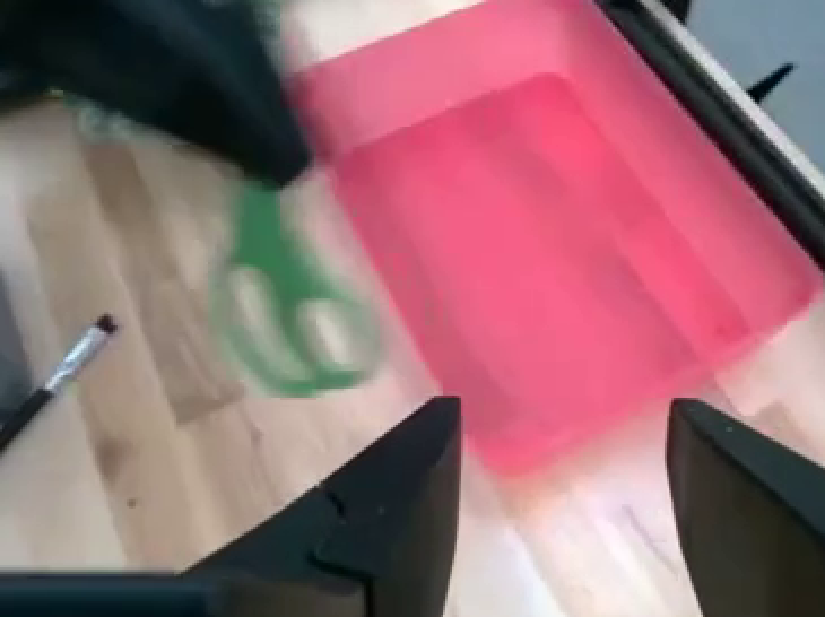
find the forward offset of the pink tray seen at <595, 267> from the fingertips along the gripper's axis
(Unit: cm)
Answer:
31.5 centimetres
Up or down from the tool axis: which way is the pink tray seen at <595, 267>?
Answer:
Down
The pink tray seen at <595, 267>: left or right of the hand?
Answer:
Right
